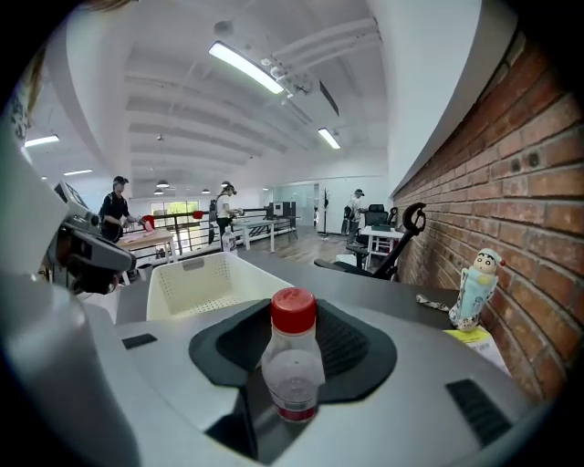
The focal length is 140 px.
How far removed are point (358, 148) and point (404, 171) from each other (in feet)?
12.336

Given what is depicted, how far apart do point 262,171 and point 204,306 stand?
6.612 m

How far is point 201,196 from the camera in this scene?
565.0 cm

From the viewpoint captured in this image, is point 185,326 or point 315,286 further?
point 315,286

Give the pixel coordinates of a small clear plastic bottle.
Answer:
[293, 368]

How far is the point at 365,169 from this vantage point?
13.241 feet

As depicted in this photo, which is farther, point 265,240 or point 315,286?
point 265,240

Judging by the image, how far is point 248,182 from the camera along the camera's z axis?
20.261 feet

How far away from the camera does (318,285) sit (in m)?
0.509

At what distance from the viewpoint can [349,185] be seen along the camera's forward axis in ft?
14.526

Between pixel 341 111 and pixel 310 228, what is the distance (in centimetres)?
415.5

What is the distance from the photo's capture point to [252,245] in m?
3.872

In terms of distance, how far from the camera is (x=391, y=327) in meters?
0.271

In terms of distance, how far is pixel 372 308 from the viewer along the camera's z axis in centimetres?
35.5

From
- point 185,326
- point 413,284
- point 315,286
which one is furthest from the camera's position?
point 413,284

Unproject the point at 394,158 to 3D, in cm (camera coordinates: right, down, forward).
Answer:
(174.9, -130.2, 192.1)

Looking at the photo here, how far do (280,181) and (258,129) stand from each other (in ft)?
8.029

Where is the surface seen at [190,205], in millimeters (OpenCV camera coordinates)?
(-4811, -1245, 5412)
